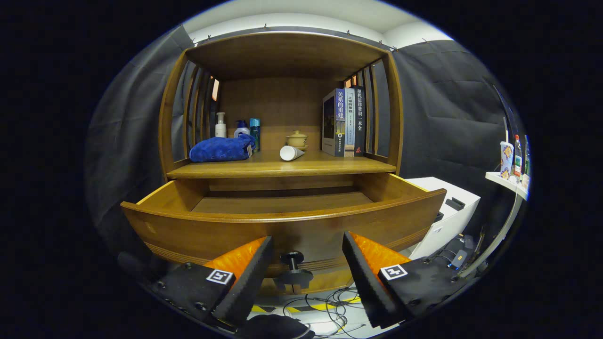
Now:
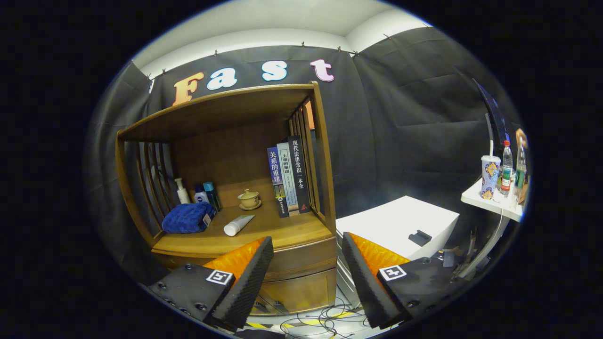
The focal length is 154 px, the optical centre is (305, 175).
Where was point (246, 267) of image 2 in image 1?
on the gripper
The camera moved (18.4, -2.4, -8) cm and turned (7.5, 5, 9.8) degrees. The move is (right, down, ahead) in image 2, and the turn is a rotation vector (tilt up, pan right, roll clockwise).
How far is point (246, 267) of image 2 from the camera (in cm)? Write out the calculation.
In image 1: it moves with the camera, so can't triangulate
Depth by eye: about 8.3 cm
